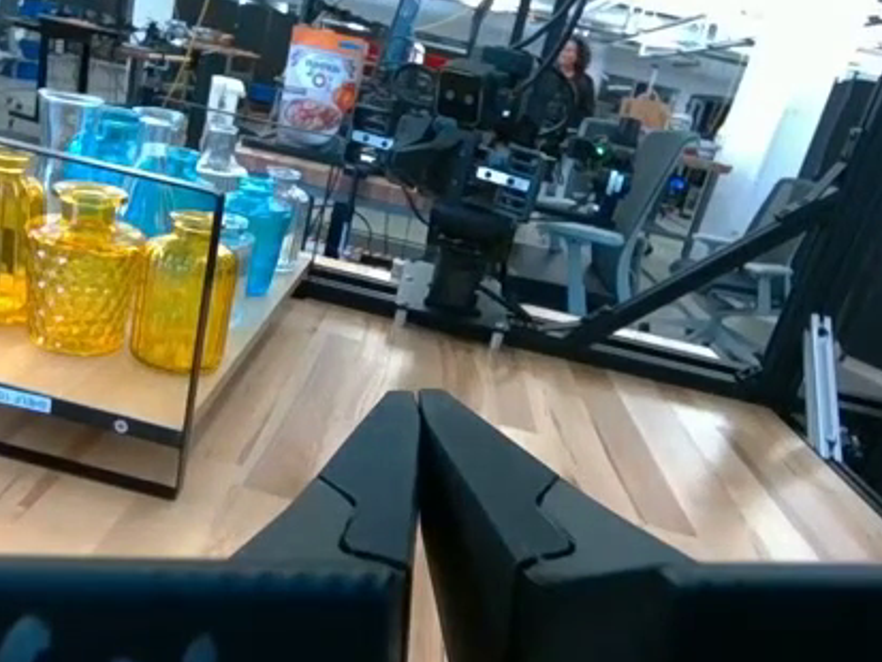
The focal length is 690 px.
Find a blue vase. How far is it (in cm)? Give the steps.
Location: (253, 201)
Edges: (252, 178), (274, 272)
Size in pixels = sqrt((274 - 252)**2 + (272 - 178)**2) = 97 px
Actual size ~ 8.4 cm
Depth = focal length * actual size / size in pixels = 690 * 8.4 / 97 = 59.8 cm
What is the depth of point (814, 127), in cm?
370.8
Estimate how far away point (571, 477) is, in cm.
51.6
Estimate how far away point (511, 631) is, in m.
0.062
